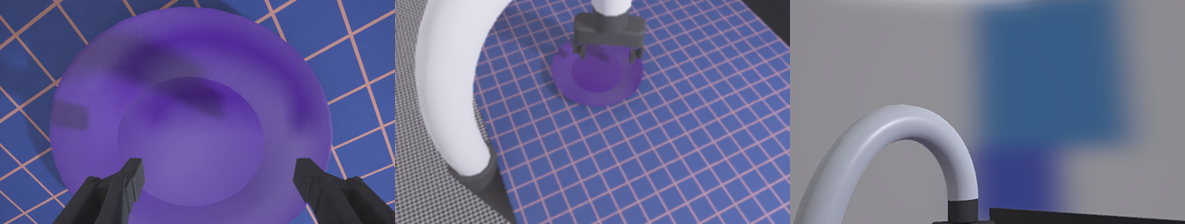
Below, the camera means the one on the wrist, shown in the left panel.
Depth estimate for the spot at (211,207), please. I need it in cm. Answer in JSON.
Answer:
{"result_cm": 20.4}
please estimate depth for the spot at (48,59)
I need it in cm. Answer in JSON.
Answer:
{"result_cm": 16.4}
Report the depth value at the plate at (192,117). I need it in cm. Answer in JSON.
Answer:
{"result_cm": 17.3}
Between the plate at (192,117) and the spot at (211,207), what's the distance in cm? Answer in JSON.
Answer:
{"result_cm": 9.0}
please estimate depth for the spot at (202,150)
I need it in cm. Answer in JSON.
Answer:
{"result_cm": 18.4}
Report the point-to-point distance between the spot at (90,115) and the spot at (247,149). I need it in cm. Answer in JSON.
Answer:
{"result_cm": 12.5}
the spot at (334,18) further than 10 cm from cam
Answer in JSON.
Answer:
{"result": true}
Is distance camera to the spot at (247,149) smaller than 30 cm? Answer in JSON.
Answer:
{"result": true}
